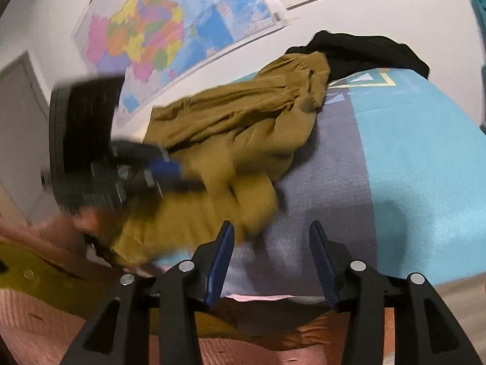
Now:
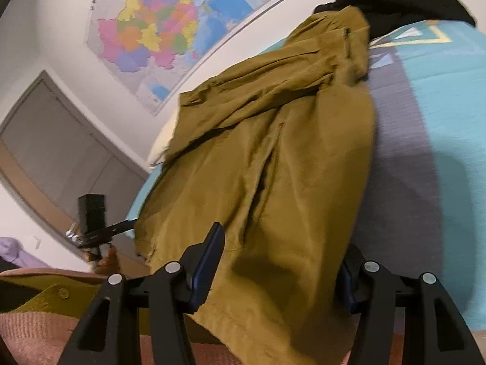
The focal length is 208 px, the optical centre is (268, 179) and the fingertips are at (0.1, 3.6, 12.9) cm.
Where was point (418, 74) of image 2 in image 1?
[362, 108]
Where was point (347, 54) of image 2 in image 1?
[308, 89]
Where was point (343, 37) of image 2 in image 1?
[307, 77]
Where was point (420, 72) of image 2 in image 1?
[364, 107]
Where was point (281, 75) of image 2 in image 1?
[250, 102]
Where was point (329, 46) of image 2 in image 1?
[295, 83]
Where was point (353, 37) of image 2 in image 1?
[315, 78]
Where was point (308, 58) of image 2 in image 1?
[276, 91]
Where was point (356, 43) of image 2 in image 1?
[316, 83]
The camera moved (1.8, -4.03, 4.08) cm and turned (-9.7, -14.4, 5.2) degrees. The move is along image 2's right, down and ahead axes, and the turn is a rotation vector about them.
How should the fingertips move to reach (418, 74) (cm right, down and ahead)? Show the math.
In image 1: (362, 108)
Lens distortion: too large to triangulate
Depth ≈ 15.8 cm
Right of the camera ≈ 16.2 cm
Down from the camera ≈ -11.3 cm
From the fingertips = (right, down, depth) − fingertips = (16.2, -11.3, 15.8) − (0.1, 3.6, 12.9) = (16.1, -14.9, 2.9) cm
Between the fingers? no
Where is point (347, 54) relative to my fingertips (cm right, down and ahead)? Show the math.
In image 1: (308, 89)
Lens distortion: too large to triangulate
Depth ≈ 20.6 cm
Right of the camera ≈ 9.6 cm
Down from the camera ≈ -15.2 cm
From the fingertips = (right, down, depth) − fingertips = (9.6, -15.2, 20.6) − (0.1, 3.6, 12.9) = (9.5, -18.8, 7.7) cm
Between the fingers? no
